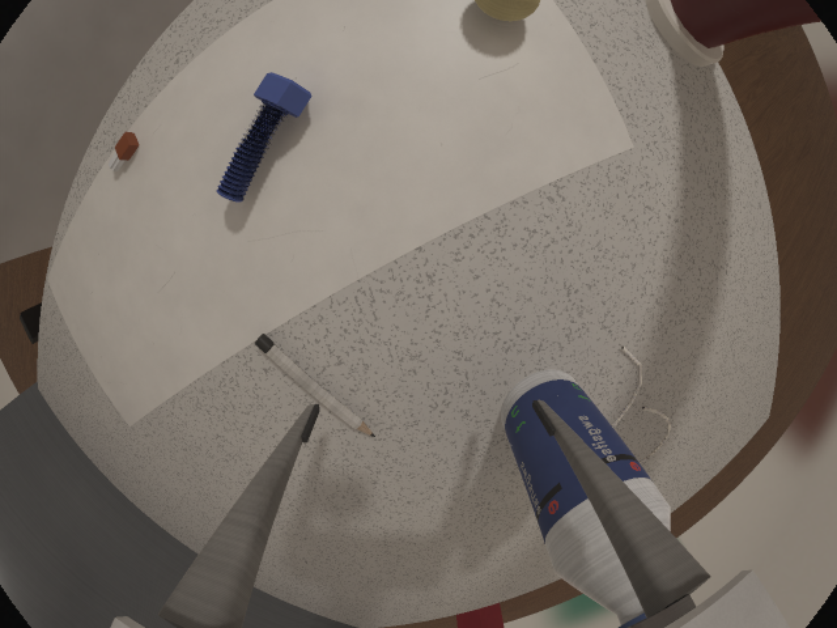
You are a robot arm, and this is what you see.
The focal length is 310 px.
gripper advance to level with the pencil located at (x=310, y=383): 6.4 cm
jaw tips to the bolt located at (x=249, y=153) forward along the gripper's pointing direction: 4.6 cm
hand lateral shift for the plug located at (x=123, y=151): 23.5 cm left
Image up/down needed from the tool axis for the bottle located at (x=564, y=495): Down
the bottle located at (x=564, y=495) L-R distance from jaws: 6.8 cm right
forward distance from the gripper tips along the gripper's axis to the plug located at (x=123, y=151): 5.7 cm
sideways and up-down fingertip shift to the bolt located at (x=249, y=153): 10.1 cm left, then 13.1 cm up
